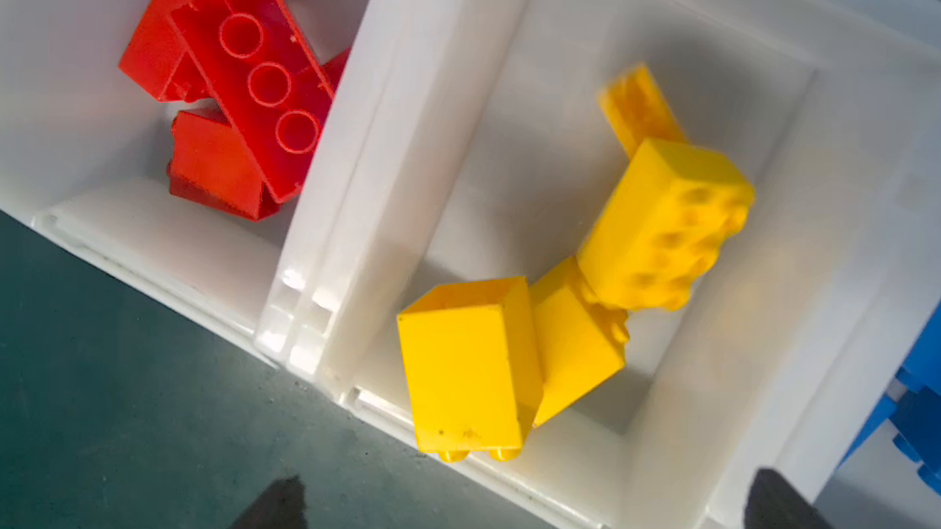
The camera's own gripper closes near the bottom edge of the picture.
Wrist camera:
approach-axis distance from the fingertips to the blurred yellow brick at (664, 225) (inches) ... 2.9
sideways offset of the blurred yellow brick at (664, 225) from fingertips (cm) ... 4.4 right
